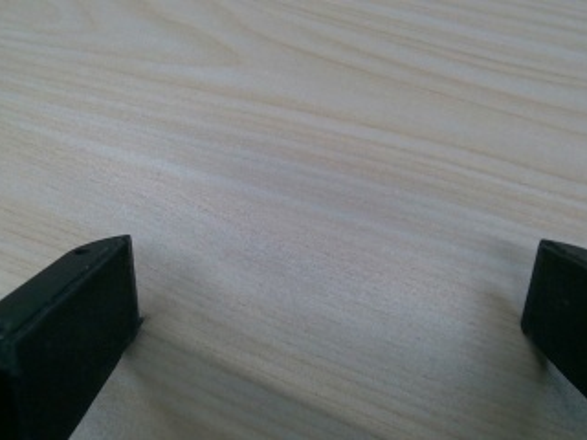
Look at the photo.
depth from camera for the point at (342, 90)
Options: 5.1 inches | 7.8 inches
5.1 inches
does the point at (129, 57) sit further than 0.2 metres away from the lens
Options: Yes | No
No
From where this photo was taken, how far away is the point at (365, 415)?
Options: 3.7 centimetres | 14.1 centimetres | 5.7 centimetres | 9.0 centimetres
9.0 centimetres
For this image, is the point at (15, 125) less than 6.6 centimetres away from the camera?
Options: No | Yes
No
